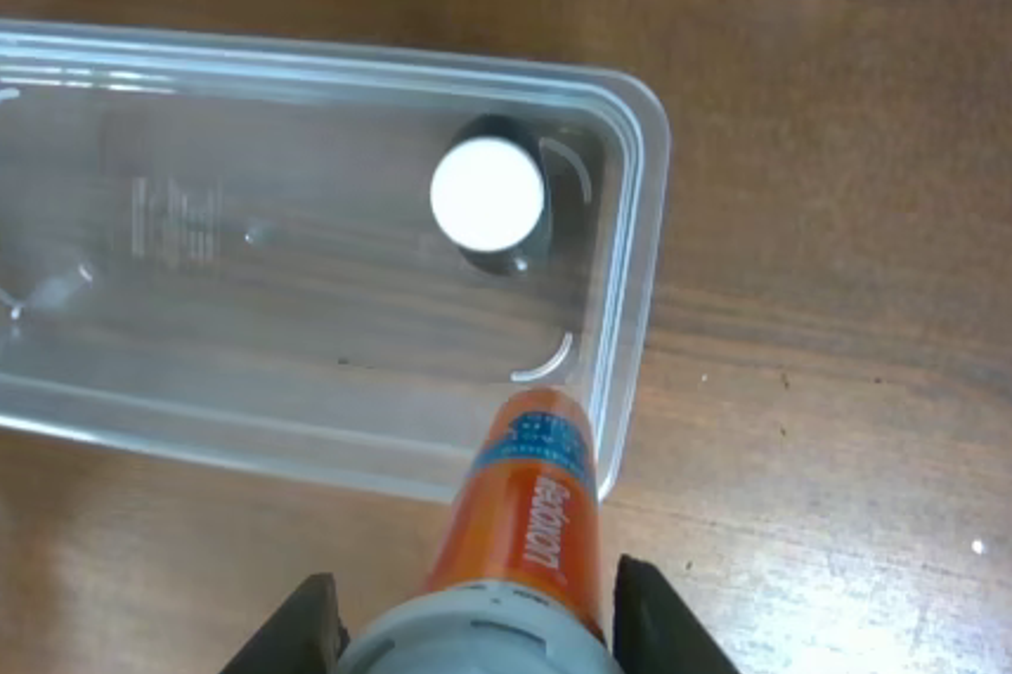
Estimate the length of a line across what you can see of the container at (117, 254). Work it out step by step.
Physical size ≈ 13.5 cm
Edges: (150, 451), (191, 36)
Size in the image = √((191 - 150)² + (451 - 36)²) = 417 px
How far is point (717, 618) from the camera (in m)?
0.340
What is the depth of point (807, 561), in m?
0.327
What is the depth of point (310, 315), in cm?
34.5
